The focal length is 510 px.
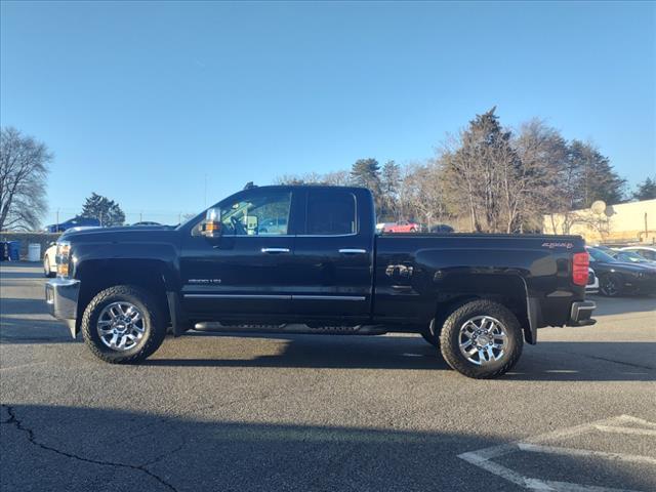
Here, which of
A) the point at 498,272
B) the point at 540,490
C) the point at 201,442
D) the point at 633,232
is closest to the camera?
the point at 540,490

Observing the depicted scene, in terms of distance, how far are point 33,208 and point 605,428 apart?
233 feet

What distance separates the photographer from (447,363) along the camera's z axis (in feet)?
20.6

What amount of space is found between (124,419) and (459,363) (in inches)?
139

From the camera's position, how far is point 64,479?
327cm

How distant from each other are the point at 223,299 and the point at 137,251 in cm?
119

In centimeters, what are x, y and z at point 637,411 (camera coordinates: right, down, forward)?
(292, 157, 481)

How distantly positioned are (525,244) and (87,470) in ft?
15.8

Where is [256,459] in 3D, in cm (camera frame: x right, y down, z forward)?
(-50, 151, 359)

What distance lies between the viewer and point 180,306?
19.7 ft

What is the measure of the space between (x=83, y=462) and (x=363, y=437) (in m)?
2.04

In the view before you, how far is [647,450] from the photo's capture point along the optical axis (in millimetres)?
3879

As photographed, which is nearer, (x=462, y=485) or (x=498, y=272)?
(x=462, y=485)

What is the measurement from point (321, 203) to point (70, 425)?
11.5ft

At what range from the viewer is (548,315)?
5.89m

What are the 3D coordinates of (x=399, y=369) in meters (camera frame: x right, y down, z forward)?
(0.87, 1.51, 6.21)

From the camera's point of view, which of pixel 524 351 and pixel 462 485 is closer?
pixel 462 485

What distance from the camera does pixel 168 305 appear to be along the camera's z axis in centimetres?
609

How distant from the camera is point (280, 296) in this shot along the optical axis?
19.4ft

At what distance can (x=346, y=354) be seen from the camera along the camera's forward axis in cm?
702

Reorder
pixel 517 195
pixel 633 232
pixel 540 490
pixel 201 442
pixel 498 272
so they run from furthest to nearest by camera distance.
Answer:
pixel 633 232 > pixel 517 195 > pixel 498 272 > pixel 201 442 > pixel 540 490

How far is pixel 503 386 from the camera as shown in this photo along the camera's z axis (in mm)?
5531

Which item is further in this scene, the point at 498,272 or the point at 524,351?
the point at 524,351
